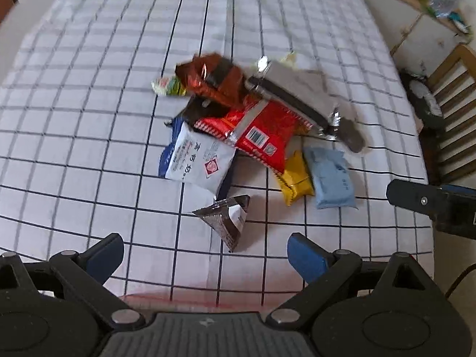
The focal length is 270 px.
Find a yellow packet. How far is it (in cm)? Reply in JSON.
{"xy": [294, 182], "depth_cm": 28.3}
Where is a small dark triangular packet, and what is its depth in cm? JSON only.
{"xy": [226, 215], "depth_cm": 25.1}
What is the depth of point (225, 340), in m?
0.052
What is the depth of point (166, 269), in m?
0.264
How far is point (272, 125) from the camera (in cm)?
28.2
